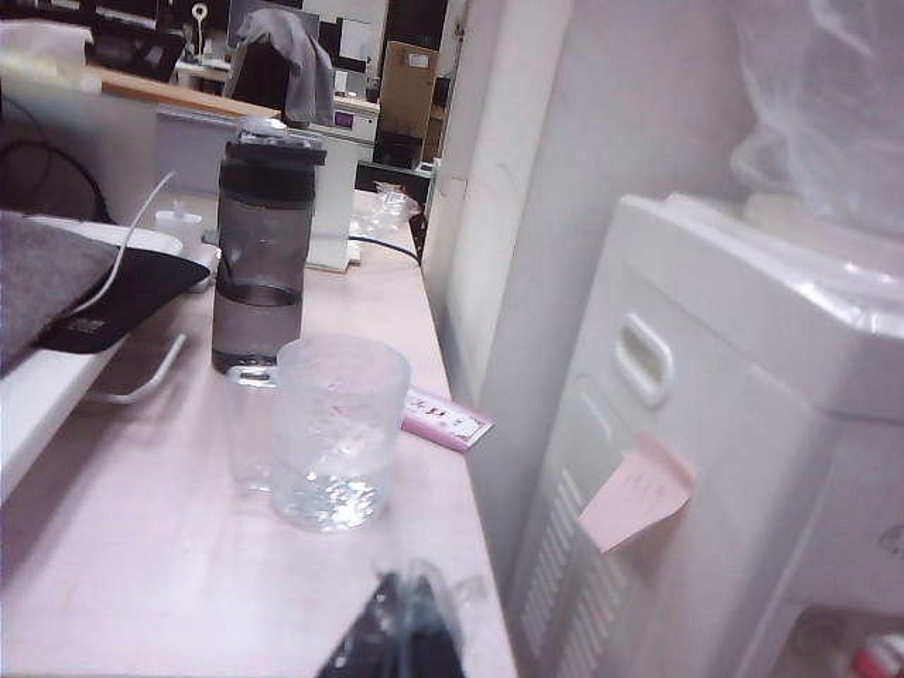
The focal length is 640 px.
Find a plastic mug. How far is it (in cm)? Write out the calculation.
Location: (336, 431)
Endpoints: (327, 532), (347, 337)
Size in pixels = √((347 − 327)² + (532 − 337)²) = 196 px
Actual size ≈ 12.2 cm
Depth = focal length × actual size ÷ size in pixels = 640 × 12.2 ÷ 196 = 39.8 cm
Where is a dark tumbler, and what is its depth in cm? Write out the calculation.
Location: (266, 240)
Endpoints: (243, 367), (277, 127)
Size in pixels = √((277 − 243)² + (367 − 127)²) = 242 px
Actual size ≈ 20.0 cm
Depth = focal length × actual size ÷ size in pixels = 640 × 20.0 ÷ 242 = 52.9 cm
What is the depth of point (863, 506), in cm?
29.9
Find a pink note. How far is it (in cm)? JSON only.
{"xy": [636, 495], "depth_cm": 40.6}
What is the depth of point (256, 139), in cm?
49.5
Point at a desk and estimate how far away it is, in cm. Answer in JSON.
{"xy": [171, 595], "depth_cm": 32.7}
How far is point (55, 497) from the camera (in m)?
0.38
